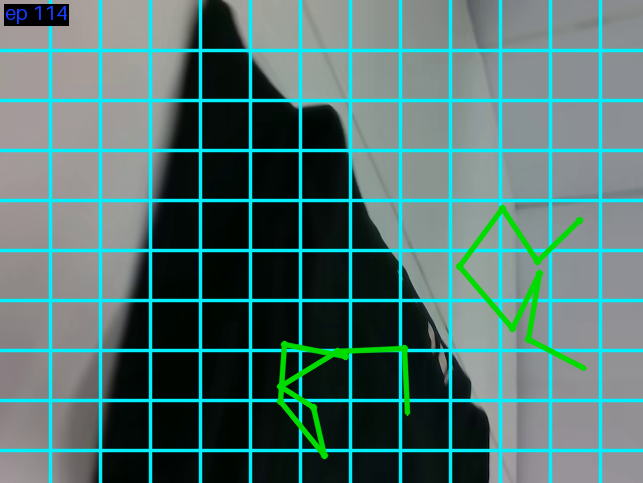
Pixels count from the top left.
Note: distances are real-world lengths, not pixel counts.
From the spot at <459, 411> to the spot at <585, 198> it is 77.0 centimetres.
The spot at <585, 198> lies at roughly 121.2 centimetres from the camera.
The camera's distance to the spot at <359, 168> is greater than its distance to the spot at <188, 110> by 18.4 centimetres.
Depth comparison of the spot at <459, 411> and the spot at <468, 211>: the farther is the spot at <468, 211>.
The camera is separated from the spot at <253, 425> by 26.0 centimetres.
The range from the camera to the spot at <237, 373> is 25.6 centimetres.
